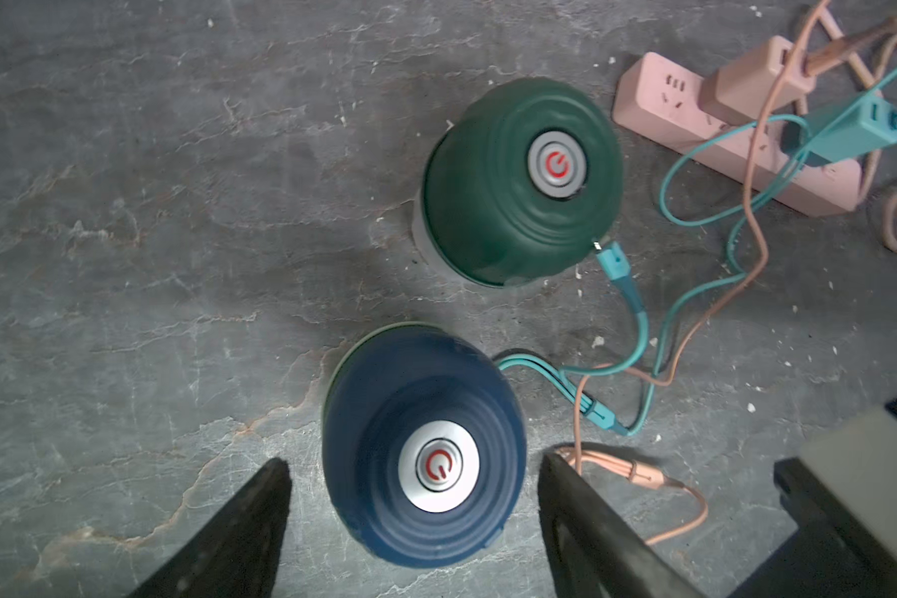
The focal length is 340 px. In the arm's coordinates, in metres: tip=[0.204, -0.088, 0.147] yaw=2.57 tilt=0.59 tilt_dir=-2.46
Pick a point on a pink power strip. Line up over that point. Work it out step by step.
Pink power strip: at (657, 95)
Going straight down, the gripper lands at: (399, 446)
Gap right in the picture ≈ 0.212 m
Gap up in the picture ≈ 0.201 m
Picture right, in the arm's axes = (cos(yaw), sin(yaw)) = (cos(2.57), sin(2.57)) = (-0.841, 0.541)
Picture up, in the arm's axes = (-sin(yaw), cos(yaw)) = (-0.541, -0.841)
Move = gap right · picture right + gap up · picture up = 0.212 · (-0.841, 0.541) + 0.201 · (-0.541, -0.841) = (-0.287, -0.054) m
Goal = tip + move = (0.204, -0.088) + (-0.287, -0.054) = (-0.083, -0.142) m
Distance to move = √((-0.287)² + (-0.054)²) = 0.292 m
Lined up before moving (within 0.02 m)? 0.292 ≥ 0.02, so no
